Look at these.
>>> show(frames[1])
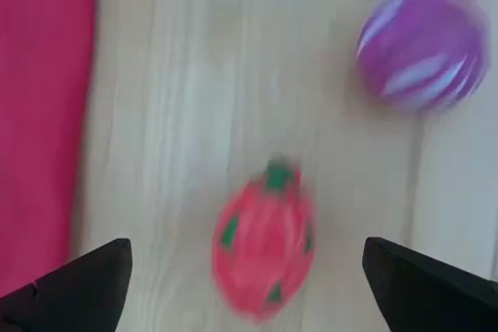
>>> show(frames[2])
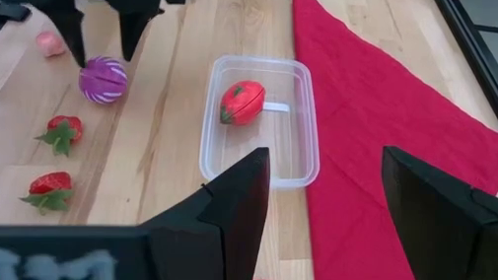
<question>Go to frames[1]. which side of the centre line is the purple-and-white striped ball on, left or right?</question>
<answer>right</answer>
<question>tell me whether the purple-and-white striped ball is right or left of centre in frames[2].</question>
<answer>left</answer>
